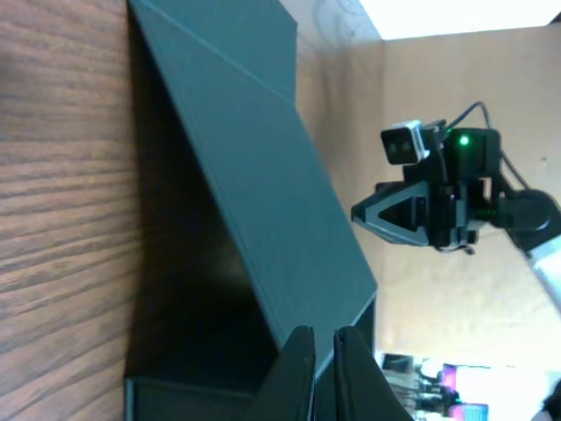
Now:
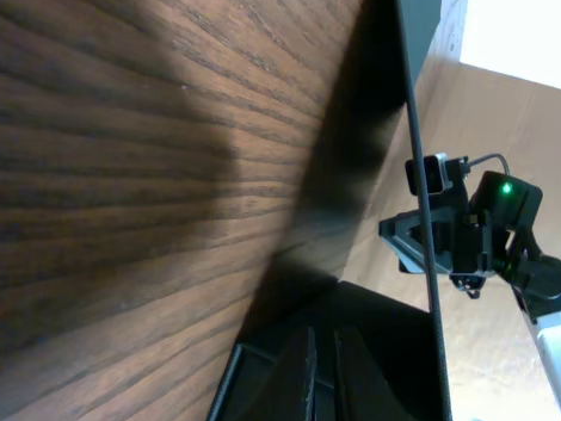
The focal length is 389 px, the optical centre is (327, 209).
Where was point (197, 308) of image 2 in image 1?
[33, 364]
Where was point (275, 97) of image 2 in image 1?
[36, 178]
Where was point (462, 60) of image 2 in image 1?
[383, 37]
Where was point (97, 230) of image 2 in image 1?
out of view
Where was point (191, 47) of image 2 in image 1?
out of view
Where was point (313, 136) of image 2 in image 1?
[129, 187]
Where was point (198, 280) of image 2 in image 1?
[19, 342]
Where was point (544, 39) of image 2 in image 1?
out of view
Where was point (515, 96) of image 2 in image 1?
[445, 52]
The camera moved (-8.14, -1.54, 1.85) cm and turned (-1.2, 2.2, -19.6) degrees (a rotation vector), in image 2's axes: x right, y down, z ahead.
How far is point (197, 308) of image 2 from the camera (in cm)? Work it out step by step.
Same point in image 1: (33, 364)
Lens distortion: small
With the camera's turn undone = (33, 364) rotated by (1.2, -2.2, 19.6) degrees = (-24, 247)
Parallax in x = -24 − 197 = -221 px
Pixels from centre = -24 − 327 = -351 px
Depth = (focal length × move right − pixels from centre × move ahead) / parallax = (389 × (-8.14) − (-351) × 1.85) / (-221) = (-3166.46 − (-649.35)) / (-221) = -2517.11 / (-221) = 11.4 cm
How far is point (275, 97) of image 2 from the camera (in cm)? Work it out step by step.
Same point in image 1: (36, 178)
Lens distortion: small
With the camera's turn undone = (36, 178) rotated by (1.2, -2.2, 19.6) degrees = (41, 67)
Parallax in x = 41 − 275 = -234 px
Pixels from centre = 41 − 327 = -286 px
Depth = (focal length × move right − pixels from centre × move ahead) / parallax = (389 × (-8.14) − (-286) × 1.85) / (-234) = (-3166.46 − (-529.1)) / (-234) = -2637.36 / (-234) = 11.3 cm
